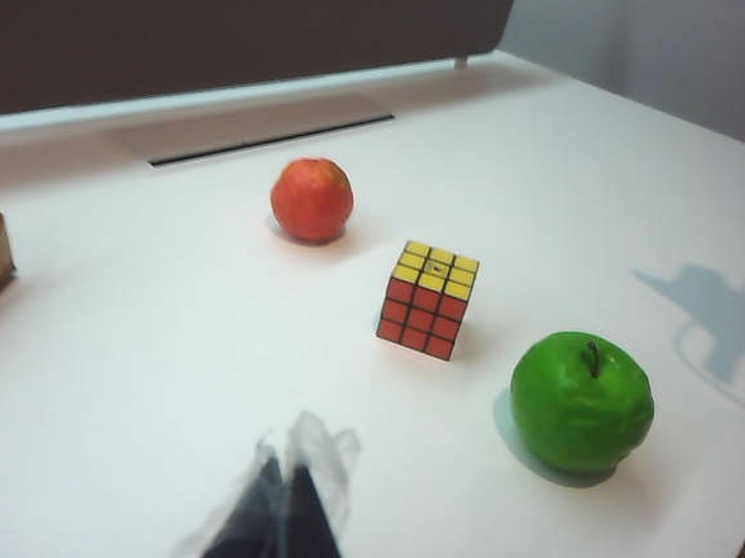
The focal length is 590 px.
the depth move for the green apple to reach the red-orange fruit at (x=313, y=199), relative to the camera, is farther
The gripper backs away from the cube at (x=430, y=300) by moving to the left.
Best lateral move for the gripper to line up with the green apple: right.
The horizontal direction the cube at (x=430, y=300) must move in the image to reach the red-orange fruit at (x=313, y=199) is left.
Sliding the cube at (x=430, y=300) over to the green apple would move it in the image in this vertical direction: down.
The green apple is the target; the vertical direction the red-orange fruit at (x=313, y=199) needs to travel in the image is down.
